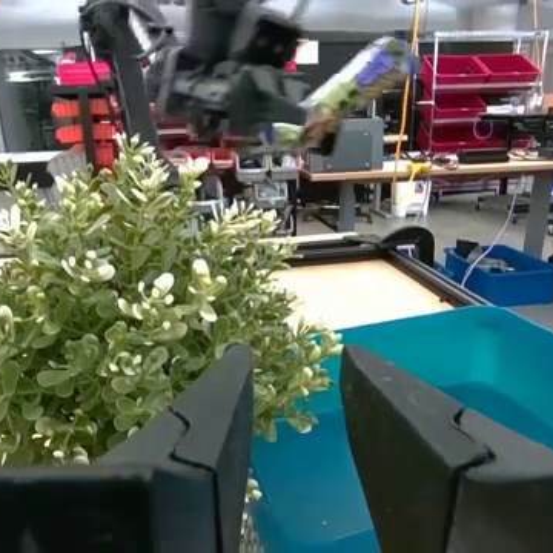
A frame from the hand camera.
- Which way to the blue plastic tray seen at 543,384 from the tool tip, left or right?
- Right
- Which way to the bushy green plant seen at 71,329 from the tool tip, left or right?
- Left
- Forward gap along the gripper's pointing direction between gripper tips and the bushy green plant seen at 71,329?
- 5.6 cm
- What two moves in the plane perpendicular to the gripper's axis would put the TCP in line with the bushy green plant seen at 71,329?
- Left: 7.1 cm; down: 2.0 cm
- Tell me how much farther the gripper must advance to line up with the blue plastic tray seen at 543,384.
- 23.0 cm
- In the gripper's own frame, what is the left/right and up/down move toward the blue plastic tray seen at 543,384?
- Right: 21.4 cm; down: 15.4 cm
